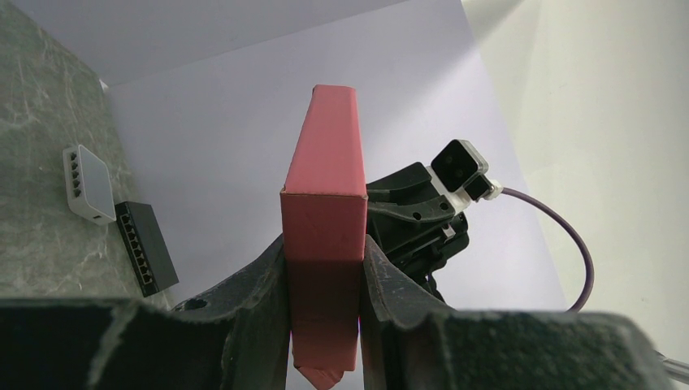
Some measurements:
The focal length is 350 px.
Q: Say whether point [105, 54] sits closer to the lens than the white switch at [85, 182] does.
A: No
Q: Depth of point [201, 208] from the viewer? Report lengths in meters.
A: 0.758 meters
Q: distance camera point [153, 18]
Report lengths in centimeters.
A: 63.7 centimeters
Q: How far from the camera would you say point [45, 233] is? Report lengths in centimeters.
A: 39.5 centimeters
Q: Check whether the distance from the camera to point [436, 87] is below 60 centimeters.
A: No
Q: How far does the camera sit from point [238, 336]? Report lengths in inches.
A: 2.3 inches
